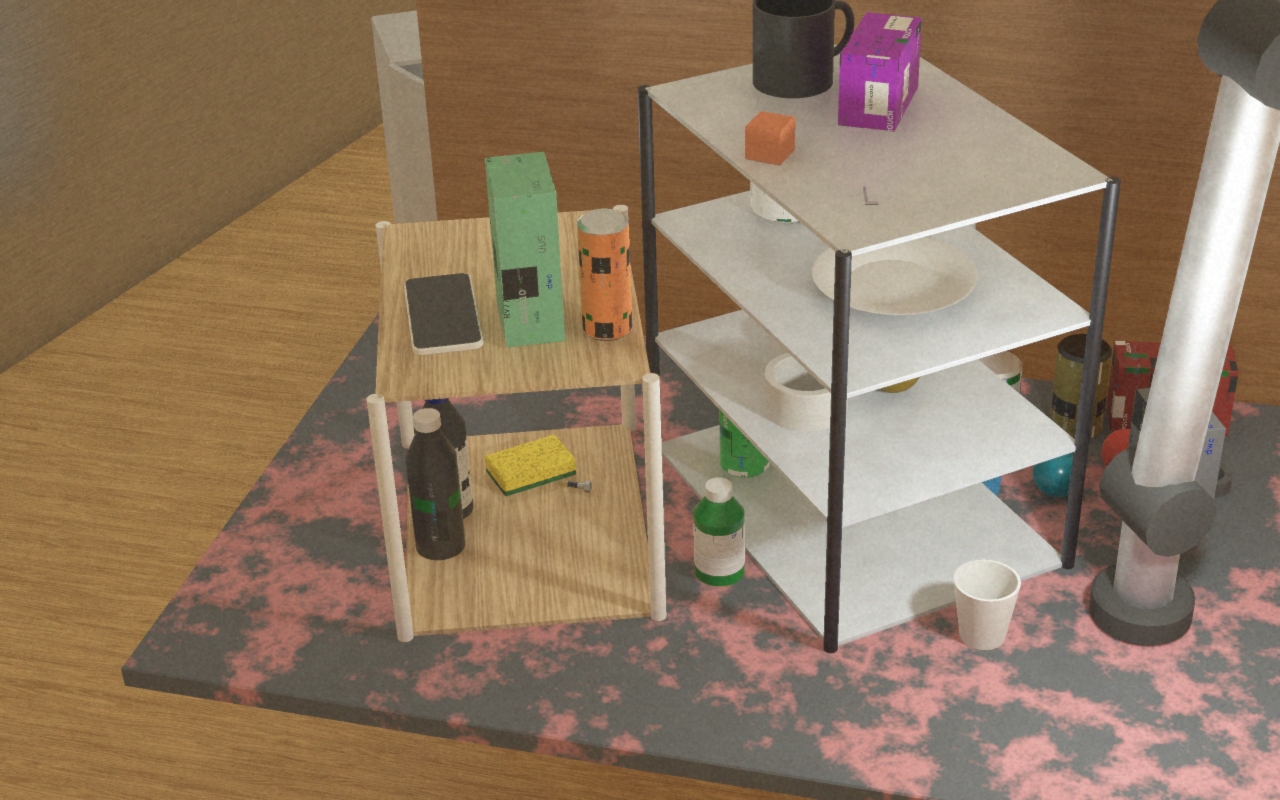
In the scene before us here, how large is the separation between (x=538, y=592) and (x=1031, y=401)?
2.378 ft

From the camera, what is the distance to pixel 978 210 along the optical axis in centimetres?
186.5

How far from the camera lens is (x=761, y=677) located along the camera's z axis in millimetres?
2036

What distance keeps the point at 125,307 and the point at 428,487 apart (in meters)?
2.361

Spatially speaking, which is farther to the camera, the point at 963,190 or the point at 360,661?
the point at 360,661

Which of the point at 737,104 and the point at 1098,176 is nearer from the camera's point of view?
the point at 1098,176

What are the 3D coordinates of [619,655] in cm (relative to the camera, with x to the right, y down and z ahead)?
(-2.2, 27.8, 207.2)

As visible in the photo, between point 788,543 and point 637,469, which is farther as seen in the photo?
point 637,469

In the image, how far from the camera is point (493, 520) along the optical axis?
2273mm

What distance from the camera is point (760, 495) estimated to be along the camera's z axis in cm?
229.9

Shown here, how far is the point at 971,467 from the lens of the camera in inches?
81.04

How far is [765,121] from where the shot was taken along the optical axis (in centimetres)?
195.7

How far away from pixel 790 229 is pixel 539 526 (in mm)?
459

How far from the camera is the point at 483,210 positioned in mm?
2897

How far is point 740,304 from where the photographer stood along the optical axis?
2048mm

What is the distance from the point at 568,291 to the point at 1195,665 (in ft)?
2.580

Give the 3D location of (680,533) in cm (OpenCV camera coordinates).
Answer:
(4.8, 15.8, 225.1)
